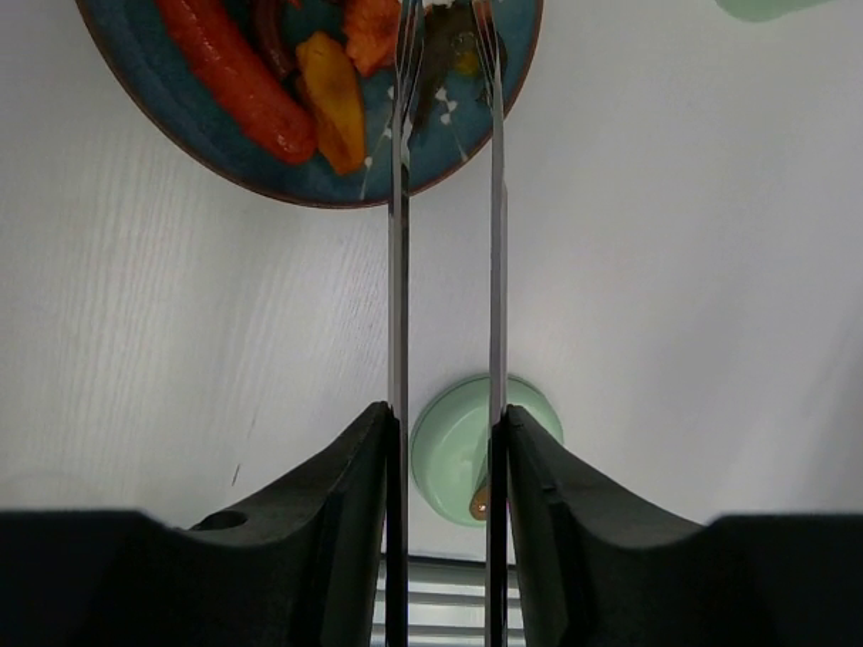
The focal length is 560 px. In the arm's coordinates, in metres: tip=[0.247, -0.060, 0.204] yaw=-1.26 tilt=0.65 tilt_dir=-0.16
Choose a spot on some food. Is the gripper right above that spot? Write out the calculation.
Food: pixel (201, 26)
Where the gripper would land: (345, 282)
Offset right in the picture: about -0.063 m
Offset up in the picture: about 0.122 m
Picture right, in the arm's axes = (cos(yaw), sin(yaw)) = (cos(-1.26), sin(-1.26)) = (0.306, -0.952)
Picture up, in the arm's axes = (-sin(yaw), cos(yaw)) = (0.952, 0.306)
Move = offset right * picture right + offset up * picture up = -0.063 * (0.306, -0.952) + 0.122 * (0.952, 0.306) = (0.097, 0.097) m
Target = tip + move = (0.247, -0.060) + (0.097, 0.097) = (0.344, 0.037) m
Distance to move = sqrt(0.097^2 + 0.097^2) = 0.137 m
Lined up (within 0.02 m)? 0.137 >= 0.02, so no
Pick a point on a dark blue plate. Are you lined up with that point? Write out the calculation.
Dark blue plate: pixel (147, 61)
Where the gripper would land: (345, 282)
Offset right in the picture: about -0.087 m
Offset up in the picture: about 0.109 m
Picture right, in the arm's axes = (cos(yaw), sin(yaw)) = (cos(-1.26), sin(-1.26)) = (0.306, -0.952)
Picture up, in the arm's axes = (-sin(yaw), cos(yaw)) = (0.952, 0.306)
Move = offset right * picture right + offset up * picture up = -0.087 * (0.306, -0.952) + 0.109 * (0.952, 0.306) = (0.077, 0.116) m
Target = tip + move = (0.247, -0.060) + (0.077, 0.116) = (0.324, 0.056) m
Distance to move = sqrt(0.077^2 + 0.116^2) = 0.139 m
Lined up (within 0.02 m)? 0.139 >= 0.02, so no
